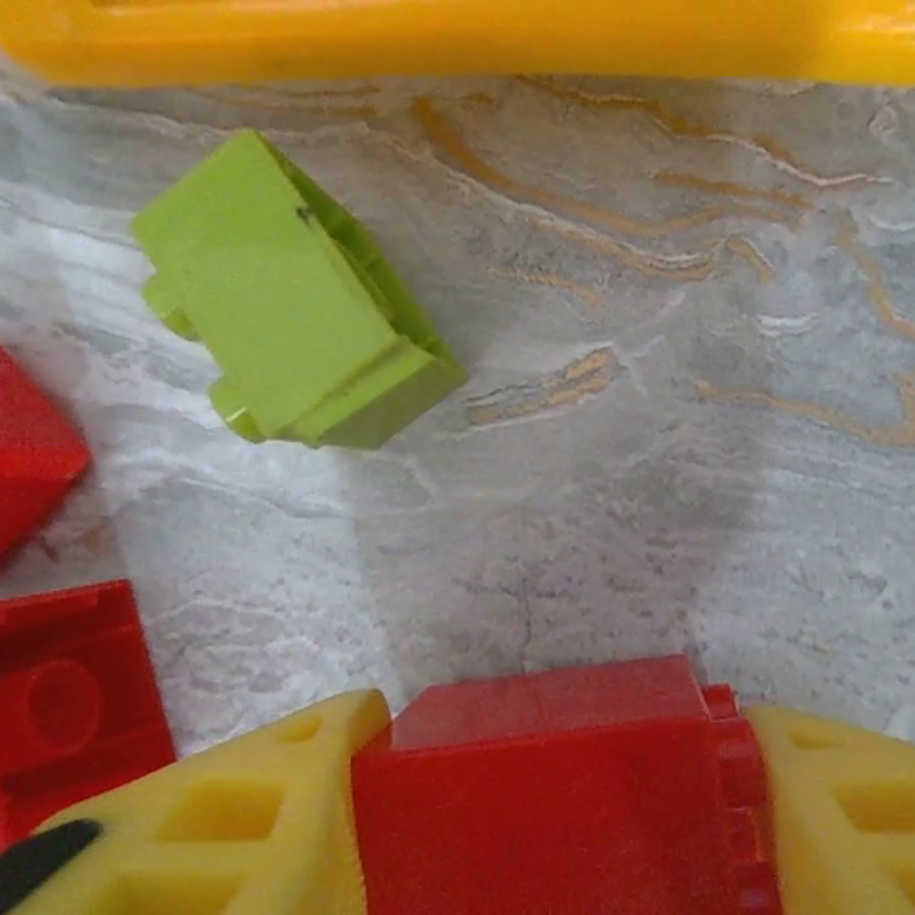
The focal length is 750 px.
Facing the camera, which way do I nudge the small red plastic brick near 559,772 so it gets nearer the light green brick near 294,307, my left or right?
right
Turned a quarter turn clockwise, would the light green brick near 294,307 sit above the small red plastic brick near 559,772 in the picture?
yes
